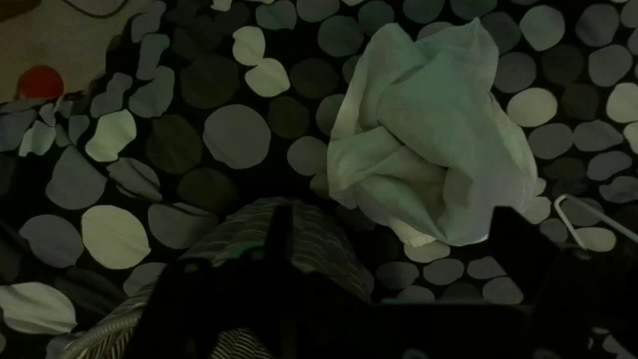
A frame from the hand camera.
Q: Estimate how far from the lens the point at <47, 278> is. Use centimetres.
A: 52.5cm
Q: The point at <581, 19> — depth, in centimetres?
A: 38.4cm
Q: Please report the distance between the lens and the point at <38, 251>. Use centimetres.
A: 52.2cm
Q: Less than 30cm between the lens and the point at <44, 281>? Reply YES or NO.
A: NO
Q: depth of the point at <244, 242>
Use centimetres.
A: 29.2cm
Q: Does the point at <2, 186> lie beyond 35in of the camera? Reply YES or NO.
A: NO
